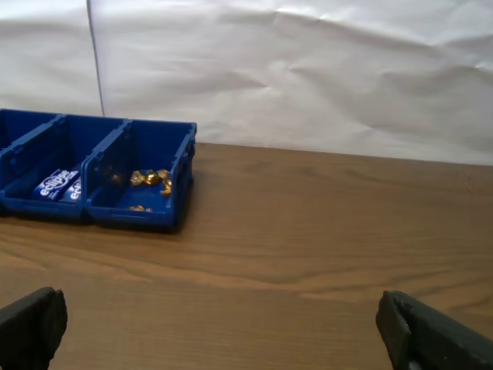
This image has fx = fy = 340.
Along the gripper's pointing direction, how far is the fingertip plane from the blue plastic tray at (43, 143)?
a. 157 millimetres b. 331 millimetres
b
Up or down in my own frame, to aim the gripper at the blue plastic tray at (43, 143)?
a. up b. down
b
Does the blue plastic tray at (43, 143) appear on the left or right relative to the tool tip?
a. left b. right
a
